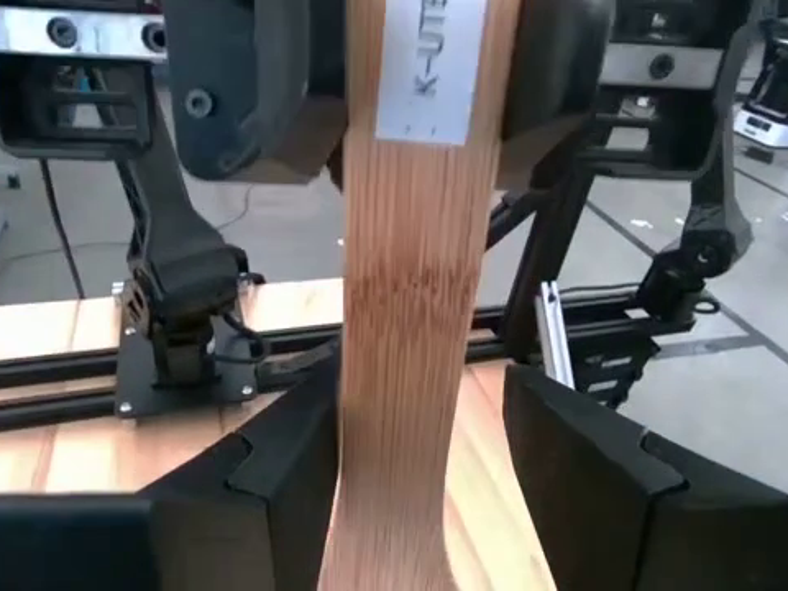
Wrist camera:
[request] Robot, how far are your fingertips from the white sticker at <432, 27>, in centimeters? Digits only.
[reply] 6.9
